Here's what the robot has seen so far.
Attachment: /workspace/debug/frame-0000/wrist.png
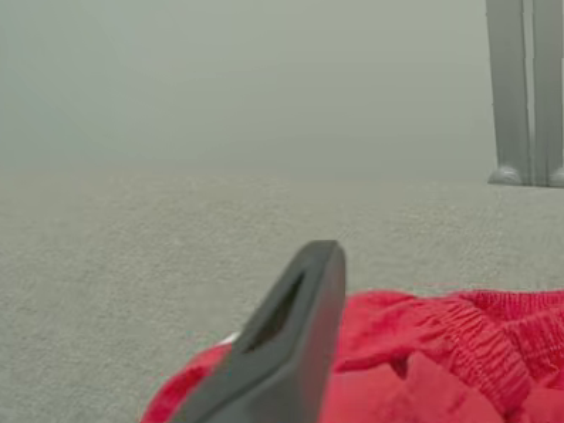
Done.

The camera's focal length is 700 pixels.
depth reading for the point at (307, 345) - 9.3 cm
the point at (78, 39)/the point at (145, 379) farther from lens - the point at (78, 39)
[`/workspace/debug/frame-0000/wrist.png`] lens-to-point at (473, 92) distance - 74.6 cm
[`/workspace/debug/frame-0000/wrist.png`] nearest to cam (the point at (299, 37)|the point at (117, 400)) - the point at (117, 400)
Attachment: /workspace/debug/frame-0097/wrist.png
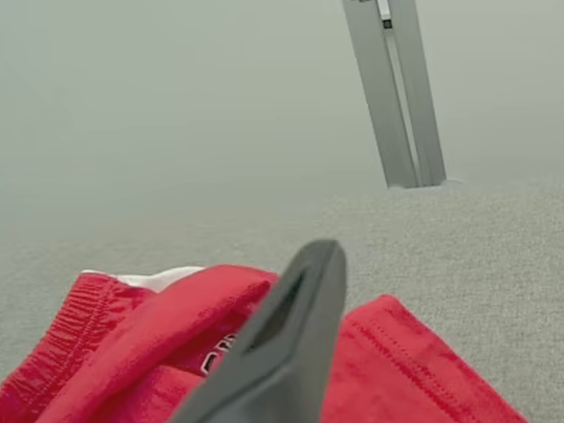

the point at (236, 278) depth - 31.8 cm
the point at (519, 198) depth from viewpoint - 46.0 cm
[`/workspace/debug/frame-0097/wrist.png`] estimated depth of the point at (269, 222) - 53.0 cm
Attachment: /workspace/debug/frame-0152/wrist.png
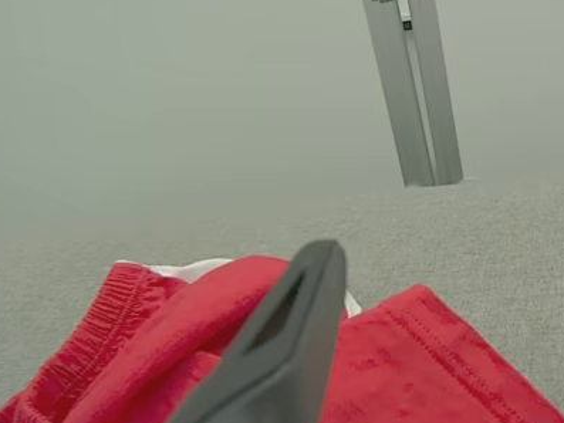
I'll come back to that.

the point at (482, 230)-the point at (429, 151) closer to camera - the point at (482, 230)
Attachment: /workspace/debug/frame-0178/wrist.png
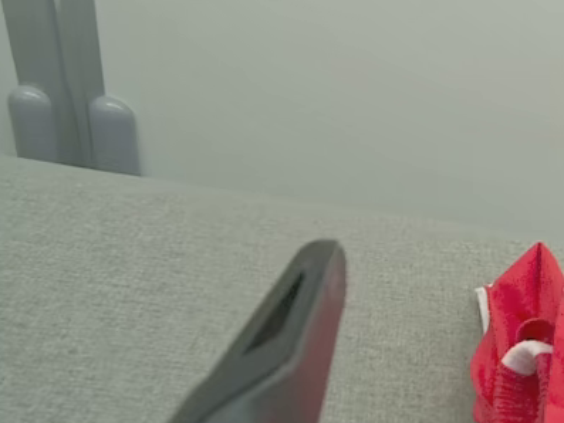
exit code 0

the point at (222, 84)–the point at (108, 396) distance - 42.8 cm
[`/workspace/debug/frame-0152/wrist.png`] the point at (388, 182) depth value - 87.8 cm
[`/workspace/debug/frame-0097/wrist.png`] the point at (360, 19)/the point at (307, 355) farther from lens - the point at (360, 19)
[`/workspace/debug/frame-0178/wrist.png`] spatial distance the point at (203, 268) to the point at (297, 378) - 26.1 cm
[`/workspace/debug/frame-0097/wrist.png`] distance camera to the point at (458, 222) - 44.7 cm
